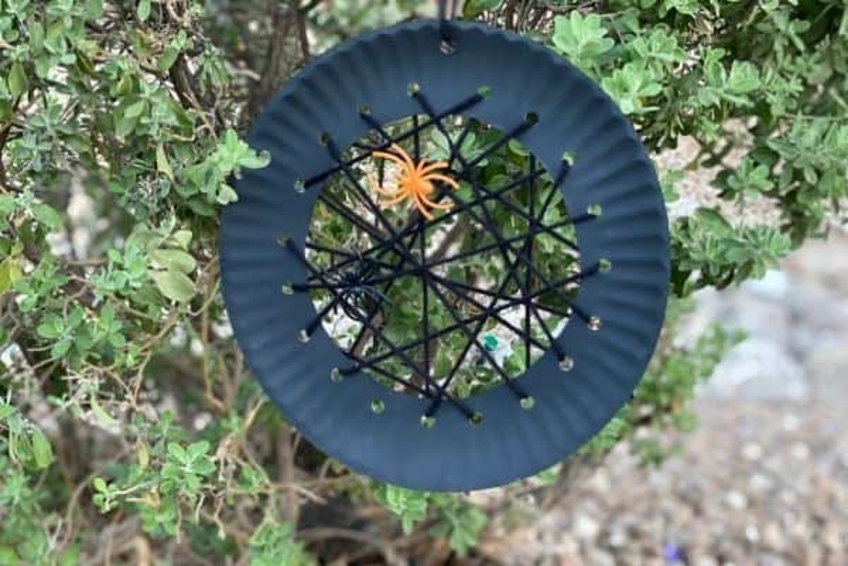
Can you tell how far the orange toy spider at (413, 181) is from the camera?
roughly 99.5 cm
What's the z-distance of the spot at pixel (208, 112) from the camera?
roughly 107.9 cm
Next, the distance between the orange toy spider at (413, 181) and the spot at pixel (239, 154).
roughly 8.5 cm
